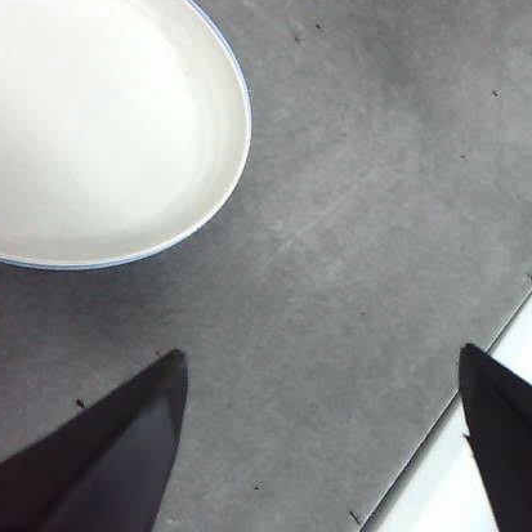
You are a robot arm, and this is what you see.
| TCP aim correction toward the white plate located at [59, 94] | Left 0.140 m, up 0.027 m |
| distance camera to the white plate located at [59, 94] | 0.308 m |
